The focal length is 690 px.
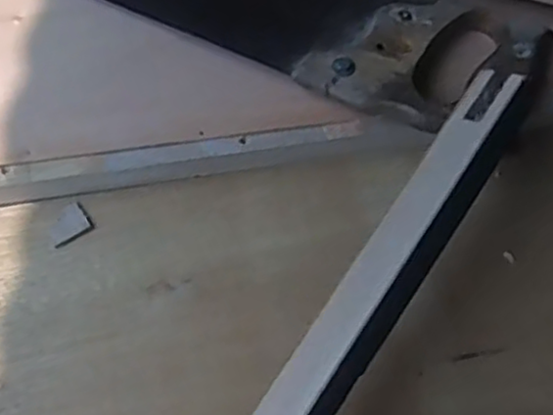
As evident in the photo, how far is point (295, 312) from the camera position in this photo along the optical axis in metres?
0.502

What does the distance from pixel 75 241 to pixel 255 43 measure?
0.203 meters

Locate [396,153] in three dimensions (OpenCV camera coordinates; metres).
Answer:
(0.090, -0.040, 0.530)

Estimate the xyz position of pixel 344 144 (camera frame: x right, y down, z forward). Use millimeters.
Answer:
(51, -48, 538)

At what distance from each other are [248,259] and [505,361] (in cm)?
19.7

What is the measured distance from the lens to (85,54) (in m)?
0.535

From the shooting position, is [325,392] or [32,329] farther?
[32,329]

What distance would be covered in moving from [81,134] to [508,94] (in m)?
0.298

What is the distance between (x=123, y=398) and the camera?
1.534ft

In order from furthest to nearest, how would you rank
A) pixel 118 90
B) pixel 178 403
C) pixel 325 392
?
pixel 118 90
pixel 178 403
pixel 325 392

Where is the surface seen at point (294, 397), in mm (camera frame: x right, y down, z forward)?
(10, 111, 399)

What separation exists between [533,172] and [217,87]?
0.813 ft

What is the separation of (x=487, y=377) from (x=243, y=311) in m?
0.179

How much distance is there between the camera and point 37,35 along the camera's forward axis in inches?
21.40

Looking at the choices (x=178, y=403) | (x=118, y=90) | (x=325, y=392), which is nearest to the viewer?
(x=325, y=392)

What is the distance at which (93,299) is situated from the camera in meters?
0.495

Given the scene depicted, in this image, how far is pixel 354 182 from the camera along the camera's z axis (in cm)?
53.6

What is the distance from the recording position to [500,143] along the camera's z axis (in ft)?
1.609

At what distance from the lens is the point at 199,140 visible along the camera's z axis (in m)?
0.515

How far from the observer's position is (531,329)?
50.5 cm

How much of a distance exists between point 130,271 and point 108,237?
0.107ft

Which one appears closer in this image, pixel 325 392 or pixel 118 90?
pixel 325 392

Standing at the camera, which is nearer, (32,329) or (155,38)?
(32,329)
